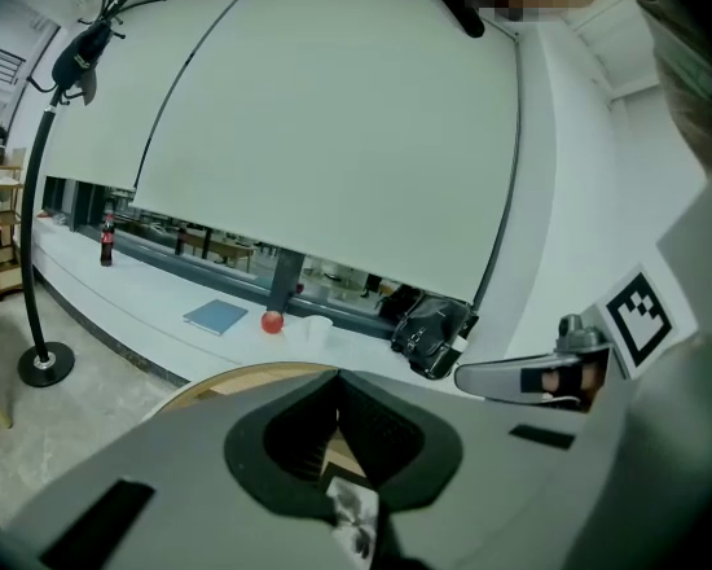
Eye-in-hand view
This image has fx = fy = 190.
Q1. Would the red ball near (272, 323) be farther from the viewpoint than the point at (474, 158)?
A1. No

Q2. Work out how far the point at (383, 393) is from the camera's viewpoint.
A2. Roughly 8.3 centimetres

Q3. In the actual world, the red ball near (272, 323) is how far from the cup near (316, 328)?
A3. Roughly 15.3 centimetres

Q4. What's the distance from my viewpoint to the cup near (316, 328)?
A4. Roughly 65.4 centimetres

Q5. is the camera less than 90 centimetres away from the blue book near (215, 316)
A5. Yes

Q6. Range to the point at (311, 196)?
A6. Roughly 67.2 centimetres

